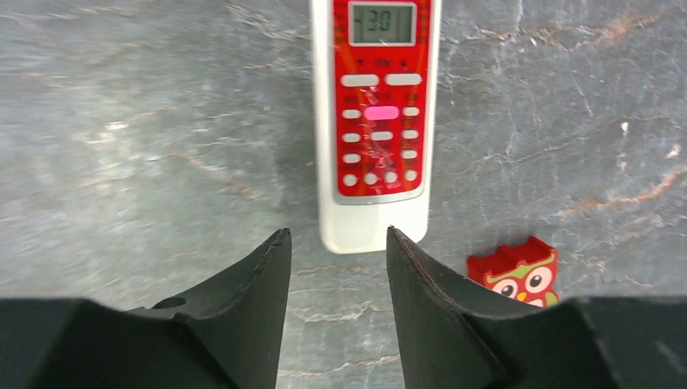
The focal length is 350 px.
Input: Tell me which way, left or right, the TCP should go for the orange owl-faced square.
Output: right
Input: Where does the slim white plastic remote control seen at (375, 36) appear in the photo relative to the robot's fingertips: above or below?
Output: Above.
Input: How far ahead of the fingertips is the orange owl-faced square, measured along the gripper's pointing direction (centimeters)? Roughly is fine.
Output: 1
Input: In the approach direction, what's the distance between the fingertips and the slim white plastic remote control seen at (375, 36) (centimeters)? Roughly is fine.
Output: 6
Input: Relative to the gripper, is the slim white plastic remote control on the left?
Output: No.
